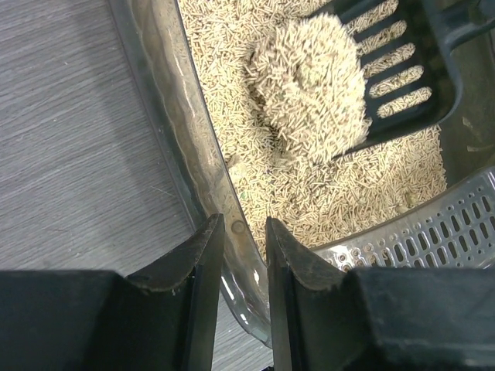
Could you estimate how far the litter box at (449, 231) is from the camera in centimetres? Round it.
20 centimeters.
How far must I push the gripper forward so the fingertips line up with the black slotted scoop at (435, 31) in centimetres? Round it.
11 centimeters.
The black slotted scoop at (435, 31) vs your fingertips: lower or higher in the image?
Higher.
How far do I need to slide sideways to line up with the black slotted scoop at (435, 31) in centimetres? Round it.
12 centimeters to the right.
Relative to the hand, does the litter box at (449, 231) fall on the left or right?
Right.
